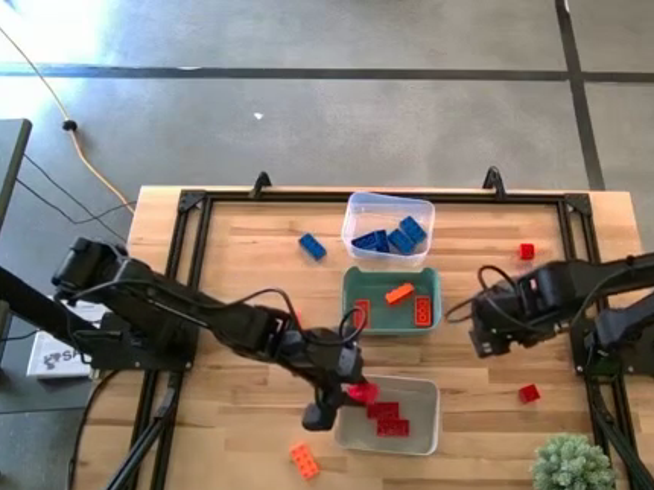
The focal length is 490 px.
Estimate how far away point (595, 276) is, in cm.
65.6
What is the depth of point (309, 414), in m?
0.790
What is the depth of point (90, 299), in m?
0.663
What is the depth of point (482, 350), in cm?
79.9
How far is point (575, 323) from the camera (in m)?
0.825
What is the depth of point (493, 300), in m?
0.705
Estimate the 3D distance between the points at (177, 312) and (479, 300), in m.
0.437
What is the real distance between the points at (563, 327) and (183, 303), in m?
0.609
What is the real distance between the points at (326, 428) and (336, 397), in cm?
5.5
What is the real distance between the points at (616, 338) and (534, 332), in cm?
21.9
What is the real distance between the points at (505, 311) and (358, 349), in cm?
24.0
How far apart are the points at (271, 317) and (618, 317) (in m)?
0.622
